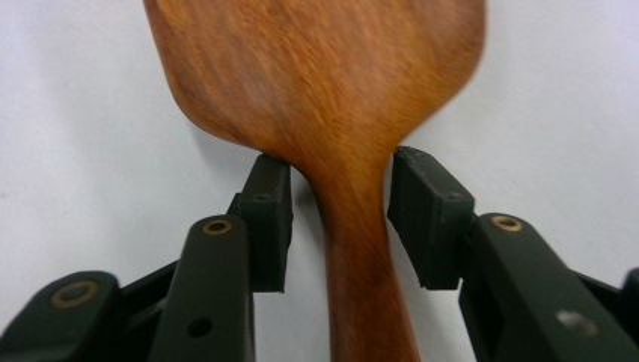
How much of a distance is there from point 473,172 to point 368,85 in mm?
53

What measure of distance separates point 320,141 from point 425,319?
0.243ft

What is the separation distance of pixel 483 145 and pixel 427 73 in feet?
0.133

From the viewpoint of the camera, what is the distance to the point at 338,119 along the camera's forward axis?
0.280 feet

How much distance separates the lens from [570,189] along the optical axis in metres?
0.113

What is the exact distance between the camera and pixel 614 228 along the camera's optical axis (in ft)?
0.372

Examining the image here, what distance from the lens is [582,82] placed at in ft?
0.370

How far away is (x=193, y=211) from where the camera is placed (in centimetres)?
11.2

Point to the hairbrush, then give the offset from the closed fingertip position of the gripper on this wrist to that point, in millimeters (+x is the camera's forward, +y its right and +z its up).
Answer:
(324,74), offset (-28, -7, 34)

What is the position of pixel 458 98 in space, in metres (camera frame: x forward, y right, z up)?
(0.113, 0.048, 0.028)

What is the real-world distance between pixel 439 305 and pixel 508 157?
0.056 metres

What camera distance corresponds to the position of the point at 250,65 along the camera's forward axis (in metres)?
0.085

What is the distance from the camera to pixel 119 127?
4.40 inches

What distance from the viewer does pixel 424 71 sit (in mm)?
88

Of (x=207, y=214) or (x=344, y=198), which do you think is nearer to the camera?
(x=344, y=198)

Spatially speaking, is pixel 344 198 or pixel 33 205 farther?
pixel 33 205

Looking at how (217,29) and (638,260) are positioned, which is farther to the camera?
(638,260)

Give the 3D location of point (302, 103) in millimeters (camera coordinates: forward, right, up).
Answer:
(85, -4, 20)
